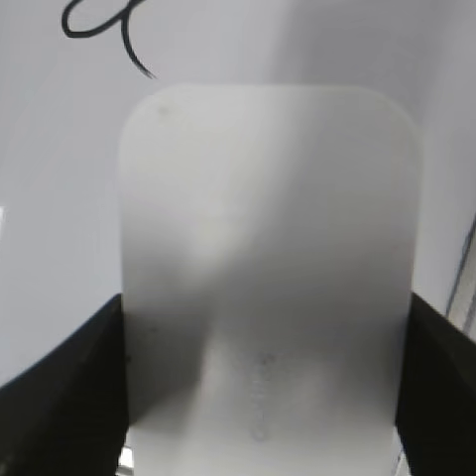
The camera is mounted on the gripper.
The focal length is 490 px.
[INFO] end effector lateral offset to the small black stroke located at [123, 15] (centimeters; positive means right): -7.1
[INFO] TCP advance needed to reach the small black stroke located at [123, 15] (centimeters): 19.1
